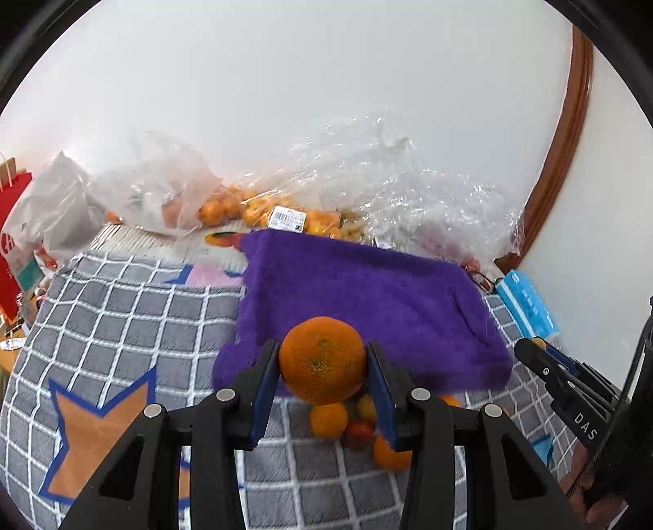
Guess how far the spot at [378, 440] is from the lens. Give it in cm. Answer: Approximately 17.1 centimetres.
Guess how far the spot at [294, 437] is from the lens. Give it in cm. Answer: Approximately 17.5 centimetres.
Guess how far the spot at [261, 378] is from the lens. Give it in cm. Answer: Approximately 8.6 centimetres.
Guess how far the spot at [289, 188] is from the lens. Give it in cm. Answer: Approximately 36.8 centimetres.
Guess how far the spot at [252, 241] is from the lens. Give it in cm. Answer: Approximately 31.7 centimetres.
